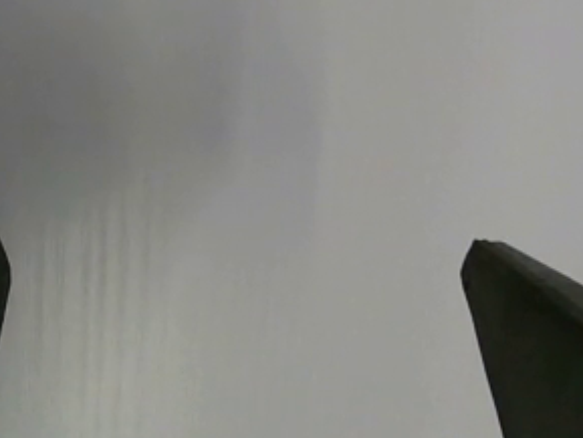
I want the depth gap: how far behind the point at column 545, row 291 is the point at column 124, row 311? 56 millimeters.
Which of the two, the point at column 144, row 321 or the point at column 7, row 192, is further from the camera? The point at column 144, row 321 is the farther one.
How far apart, point to point, are the point at column 7, row 192 and the point at column 545, row 291? Best guess: 99 millimeters.
What's the range from the camera to the point at column 130, row 57? 164 millimeters from the camera.
